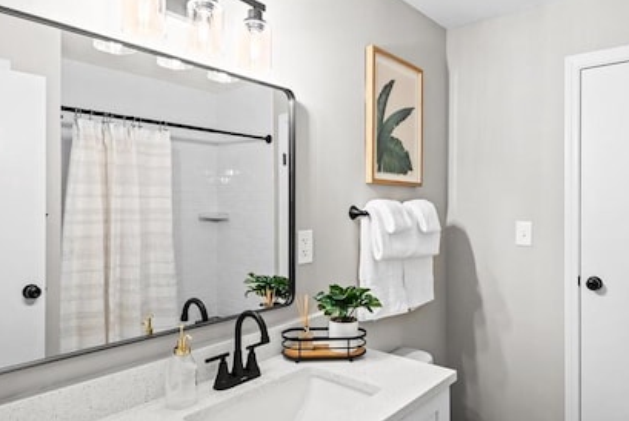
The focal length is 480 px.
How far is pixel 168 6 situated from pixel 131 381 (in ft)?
3.18

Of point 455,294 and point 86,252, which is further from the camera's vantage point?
point 455,294

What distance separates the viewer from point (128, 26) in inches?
47.7

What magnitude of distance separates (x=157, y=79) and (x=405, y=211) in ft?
3.59

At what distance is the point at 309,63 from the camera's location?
5.68ft

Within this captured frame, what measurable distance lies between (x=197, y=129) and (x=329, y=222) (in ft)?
2.08

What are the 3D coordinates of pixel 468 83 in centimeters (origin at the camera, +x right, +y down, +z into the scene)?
(79, -65, 241)

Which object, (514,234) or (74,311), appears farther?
(514,234)

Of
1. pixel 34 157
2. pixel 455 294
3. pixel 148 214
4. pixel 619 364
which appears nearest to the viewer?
pixel 34 157

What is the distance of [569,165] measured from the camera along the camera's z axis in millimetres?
2070

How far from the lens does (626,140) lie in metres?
1.93

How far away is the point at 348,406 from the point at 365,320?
0.51 metres

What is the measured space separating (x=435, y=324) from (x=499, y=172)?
0.82 m

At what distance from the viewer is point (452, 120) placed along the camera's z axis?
2483 millimetres

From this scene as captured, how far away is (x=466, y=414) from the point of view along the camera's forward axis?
2440 millimetres

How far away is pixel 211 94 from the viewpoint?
4.65 ft

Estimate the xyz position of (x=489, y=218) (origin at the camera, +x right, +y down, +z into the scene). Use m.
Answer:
(0.88, 0.04, 2.34)

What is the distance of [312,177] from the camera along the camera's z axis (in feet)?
5.74

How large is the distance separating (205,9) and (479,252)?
5.63 feet

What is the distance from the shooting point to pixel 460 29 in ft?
8.01

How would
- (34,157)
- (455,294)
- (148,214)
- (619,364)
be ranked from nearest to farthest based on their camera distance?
1. (34,157)
2. (148,214)
3. (619,364)
4. (455,294)

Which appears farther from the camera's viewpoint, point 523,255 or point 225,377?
point 523,255

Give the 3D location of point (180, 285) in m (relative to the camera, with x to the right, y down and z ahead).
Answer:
(-0.36, 0.20, 1.35)
